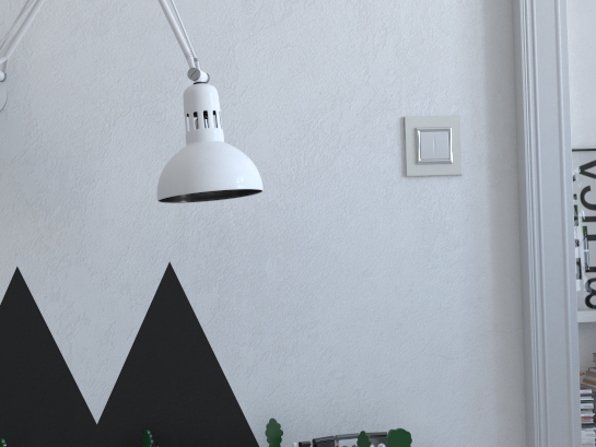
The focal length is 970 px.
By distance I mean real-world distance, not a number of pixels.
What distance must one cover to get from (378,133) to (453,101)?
0.58ft

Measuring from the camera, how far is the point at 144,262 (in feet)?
6.67

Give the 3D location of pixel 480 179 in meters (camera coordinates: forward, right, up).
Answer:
(2.13, 0.39, 0.09)

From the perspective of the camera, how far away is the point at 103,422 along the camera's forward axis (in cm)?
200

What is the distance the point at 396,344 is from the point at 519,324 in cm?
27

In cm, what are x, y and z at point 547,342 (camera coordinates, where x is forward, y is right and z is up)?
(208, 52, -25)

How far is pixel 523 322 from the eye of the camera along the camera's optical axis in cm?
212

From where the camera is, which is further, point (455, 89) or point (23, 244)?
point (455, 89)

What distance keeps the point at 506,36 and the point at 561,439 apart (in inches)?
34.3

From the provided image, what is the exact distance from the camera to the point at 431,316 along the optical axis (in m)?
2.10

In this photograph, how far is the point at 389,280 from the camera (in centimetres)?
210

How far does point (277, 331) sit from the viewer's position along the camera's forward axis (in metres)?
2.06

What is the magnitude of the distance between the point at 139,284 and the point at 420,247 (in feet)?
1.99

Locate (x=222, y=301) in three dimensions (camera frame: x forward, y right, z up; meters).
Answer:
(2.05, -0.16, -0.17)

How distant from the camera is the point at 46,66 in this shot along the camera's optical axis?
2026 millimetres

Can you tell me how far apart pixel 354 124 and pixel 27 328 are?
2.69 ft

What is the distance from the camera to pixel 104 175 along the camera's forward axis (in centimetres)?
203

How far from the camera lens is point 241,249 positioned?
6.76 ft

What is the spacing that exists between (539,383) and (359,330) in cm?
39

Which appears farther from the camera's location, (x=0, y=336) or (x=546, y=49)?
(x=546, y=49)
